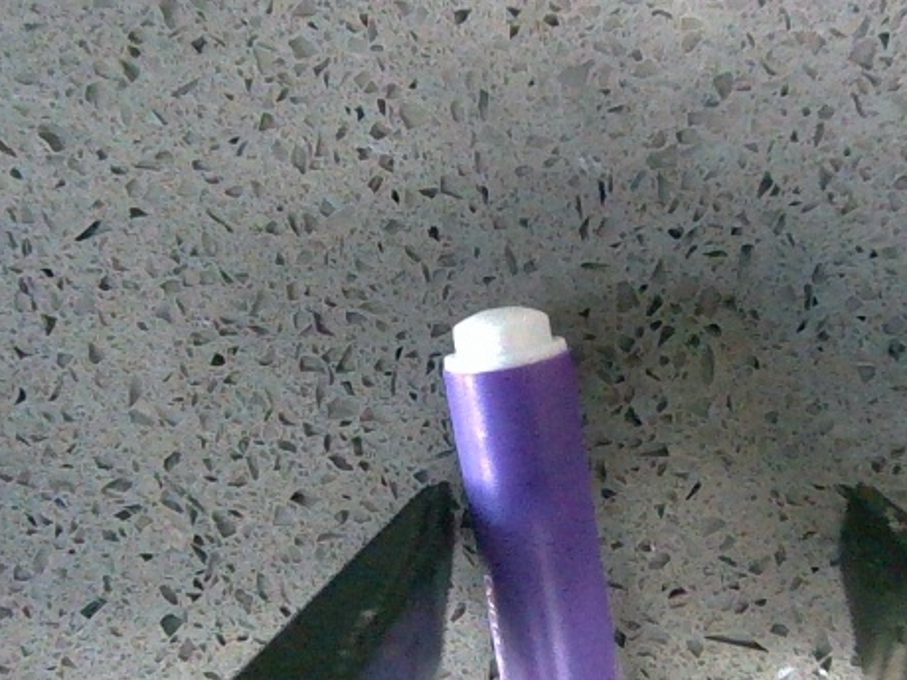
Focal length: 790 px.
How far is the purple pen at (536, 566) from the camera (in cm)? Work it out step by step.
True size ≈ 1.3 cm
Edges: (489, 574), (599, 556)
Size in pixels = √((599 − 489)² + (574 − 556)²) = 111 px
Depth = focal length × true size / size in pixels = 790 × 1.3 / 111 = 9.3 cm
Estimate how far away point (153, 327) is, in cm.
10.2
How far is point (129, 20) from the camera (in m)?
0.098
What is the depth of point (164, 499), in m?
0.104
